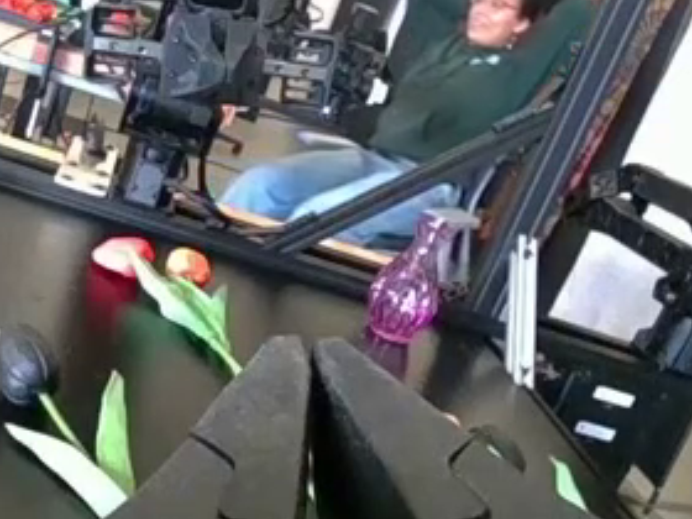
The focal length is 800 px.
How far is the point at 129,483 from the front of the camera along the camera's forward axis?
0.367 m

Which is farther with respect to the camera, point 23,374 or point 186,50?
point 186,50

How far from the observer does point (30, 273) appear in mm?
558

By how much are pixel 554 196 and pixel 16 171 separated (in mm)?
516

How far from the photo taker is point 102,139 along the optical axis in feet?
2.867

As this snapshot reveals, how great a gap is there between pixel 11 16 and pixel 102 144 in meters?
1.001

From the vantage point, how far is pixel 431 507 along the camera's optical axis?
6.5cm

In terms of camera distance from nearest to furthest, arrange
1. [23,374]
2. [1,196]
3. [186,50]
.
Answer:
[23,374]
[186,50]
[1,196]

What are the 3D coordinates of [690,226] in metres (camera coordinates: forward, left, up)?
(0.900, -0.361, 0.036)

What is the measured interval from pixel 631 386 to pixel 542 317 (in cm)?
11.4

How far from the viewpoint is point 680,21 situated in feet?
10.731

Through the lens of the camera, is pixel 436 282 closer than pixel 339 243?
Yes

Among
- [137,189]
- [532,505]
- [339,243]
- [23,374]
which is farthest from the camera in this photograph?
[339,243]

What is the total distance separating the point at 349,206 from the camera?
0.776 meters

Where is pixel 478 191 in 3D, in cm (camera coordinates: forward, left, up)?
(80.2, -12.5, 6.7)

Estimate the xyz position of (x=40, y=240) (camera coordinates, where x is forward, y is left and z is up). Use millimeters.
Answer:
(616, 245, 15)

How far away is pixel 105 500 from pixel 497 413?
38.6 centimetres

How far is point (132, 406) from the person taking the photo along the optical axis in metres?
0.448

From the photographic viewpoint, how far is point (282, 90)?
1.986ft

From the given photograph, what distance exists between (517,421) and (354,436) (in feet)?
1.991

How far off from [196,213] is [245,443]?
0.732 meters

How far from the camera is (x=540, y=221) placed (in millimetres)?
815

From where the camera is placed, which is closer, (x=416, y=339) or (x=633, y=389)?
(x=416, y=339)
